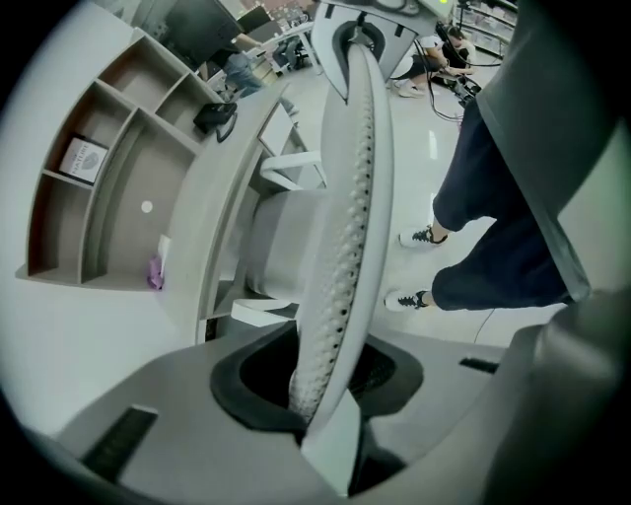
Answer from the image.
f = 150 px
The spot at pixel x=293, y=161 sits 523 mm from the camera.
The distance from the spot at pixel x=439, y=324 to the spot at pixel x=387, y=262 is 500 mm.
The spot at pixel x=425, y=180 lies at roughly 836 mm from the camera.
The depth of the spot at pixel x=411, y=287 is 777 mm.
